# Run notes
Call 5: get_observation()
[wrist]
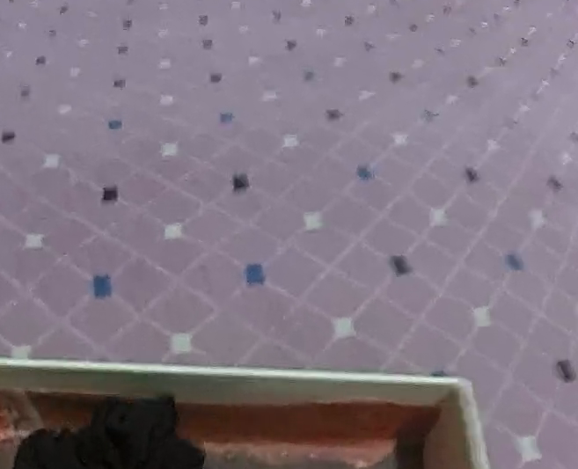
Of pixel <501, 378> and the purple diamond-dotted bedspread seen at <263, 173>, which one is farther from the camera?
The purple diamond-dotted bedspread seen at <263, 173>.
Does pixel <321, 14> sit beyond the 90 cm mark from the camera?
No.
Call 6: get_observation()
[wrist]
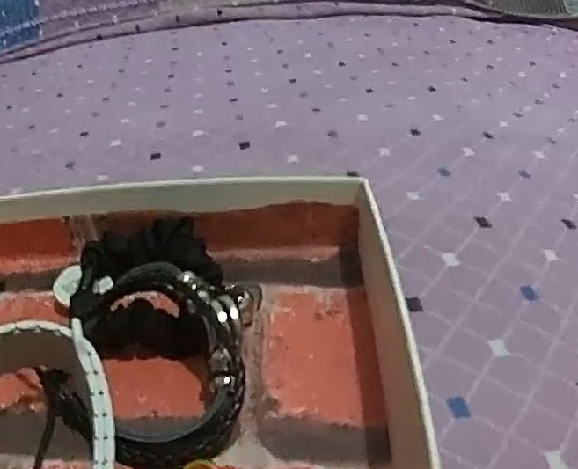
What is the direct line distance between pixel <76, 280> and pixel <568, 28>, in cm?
91.1 cm.
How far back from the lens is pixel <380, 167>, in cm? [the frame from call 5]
24.9 cm.
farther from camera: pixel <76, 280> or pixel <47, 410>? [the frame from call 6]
Pixel <76, 280>.
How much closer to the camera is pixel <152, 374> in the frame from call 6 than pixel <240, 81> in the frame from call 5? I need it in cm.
12.8 cm.
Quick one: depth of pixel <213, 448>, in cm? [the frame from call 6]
14.8 cm.
